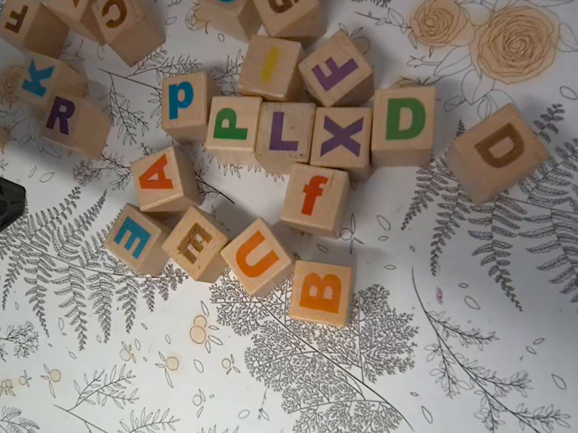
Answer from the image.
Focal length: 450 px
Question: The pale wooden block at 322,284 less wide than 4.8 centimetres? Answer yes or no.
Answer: yes

